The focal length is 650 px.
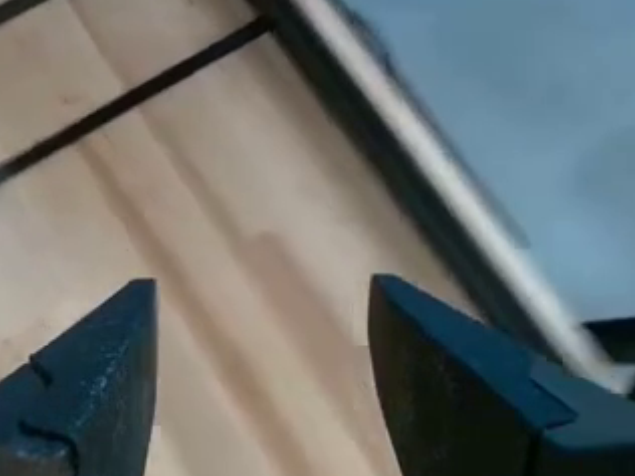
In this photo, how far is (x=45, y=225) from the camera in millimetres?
357

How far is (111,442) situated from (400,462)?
1.74 inches

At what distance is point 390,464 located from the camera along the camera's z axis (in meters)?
0.368

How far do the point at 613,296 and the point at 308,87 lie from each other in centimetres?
110.3

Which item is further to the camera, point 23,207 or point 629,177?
point 629,177

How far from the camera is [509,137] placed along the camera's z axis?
1.378m

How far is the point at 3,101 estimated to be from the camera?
1.201ft

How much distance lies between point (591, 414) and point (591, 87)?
1.509m

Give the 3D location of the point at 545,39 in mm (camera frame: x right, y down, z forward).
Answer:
(474, -424, 1450)

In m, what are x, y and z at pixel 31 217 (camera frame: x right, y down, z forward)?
(-0.165, -0.011, 0.356)

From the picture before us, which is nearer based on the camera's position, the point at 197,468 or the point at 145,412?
the point at 145,412

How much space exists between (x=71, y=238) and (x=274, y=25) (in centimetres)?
18.0

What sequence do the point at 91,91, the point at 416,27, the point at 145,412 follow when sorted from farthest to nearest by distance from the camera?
the point at 416,27 → the point at 91,91 → the point at 145,412

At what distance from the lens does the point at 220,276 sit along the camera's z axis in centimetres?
37.0

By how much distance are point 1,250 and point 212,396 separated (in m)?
0.145

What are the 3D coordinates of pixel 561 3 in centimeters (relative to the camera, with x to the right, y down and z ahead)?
(51.8, -51.0, 147.8)

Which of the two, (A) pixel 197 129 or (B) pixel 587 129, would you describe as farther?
(B) pixel 587 129

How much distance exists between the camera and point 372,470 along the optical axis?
14.39 inches

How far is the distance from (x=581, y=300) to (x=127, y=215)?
44.56 inches

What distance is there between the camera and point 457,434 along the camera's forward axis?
0.265 ft

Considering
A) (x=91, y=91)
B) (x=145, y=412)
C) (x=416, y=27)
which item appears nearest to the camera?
(x=145, y=412)

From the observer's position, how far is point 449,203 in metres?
0.390

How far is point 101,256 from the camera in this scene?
36.0 cm
